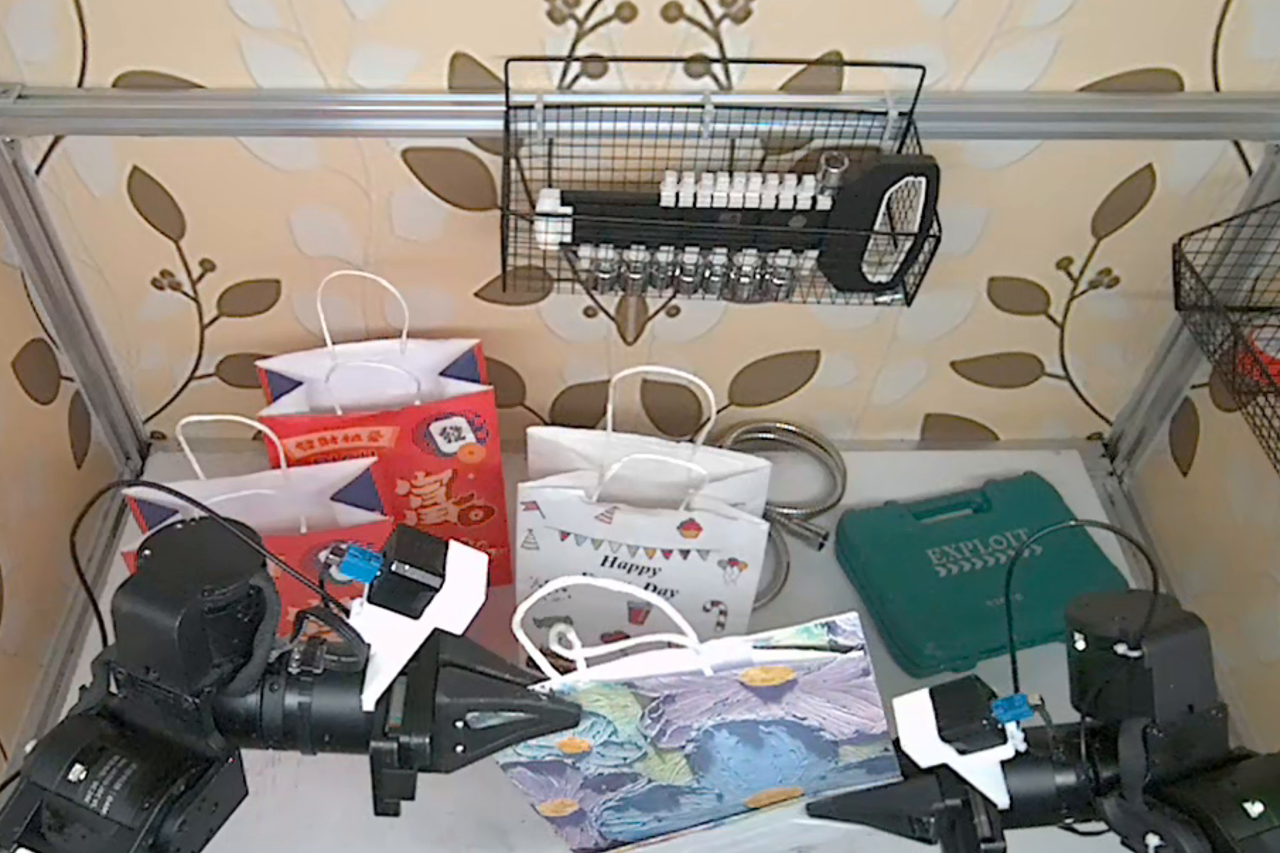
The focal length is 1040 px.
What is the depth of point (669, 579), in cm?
87.7
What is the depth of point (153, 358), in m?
1.176
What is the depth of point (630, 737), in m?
0.556
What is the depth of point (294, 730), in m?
0.507
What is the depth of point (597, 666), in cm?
52.3
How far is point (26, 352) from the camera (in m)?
1.050
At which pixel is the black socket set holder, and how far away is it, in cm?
(729, 234), 86.3 cm
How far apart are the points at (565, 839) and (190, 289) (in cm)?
75.2
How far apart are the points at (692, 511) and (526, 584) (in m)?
0.178
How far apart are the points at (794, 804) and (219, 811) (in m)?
0.325
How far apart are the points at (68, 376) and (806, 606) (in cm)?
83.9
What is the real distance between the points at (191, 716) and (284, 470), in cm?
39.9
